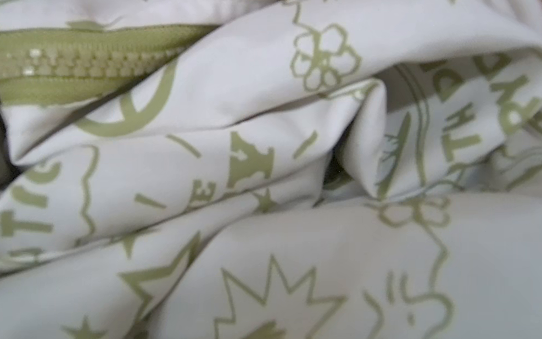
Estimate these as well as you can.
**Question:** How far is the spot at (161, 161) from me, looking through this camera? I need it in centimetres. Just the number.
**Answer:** 7.1

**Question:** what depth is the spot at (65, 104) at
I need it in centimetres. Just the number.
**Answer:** 7.4

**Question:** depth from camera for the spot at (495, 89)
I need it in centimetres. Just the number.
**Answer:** 8.5

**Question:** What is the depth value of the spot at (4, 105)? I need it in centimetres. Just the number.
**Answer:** 7.3

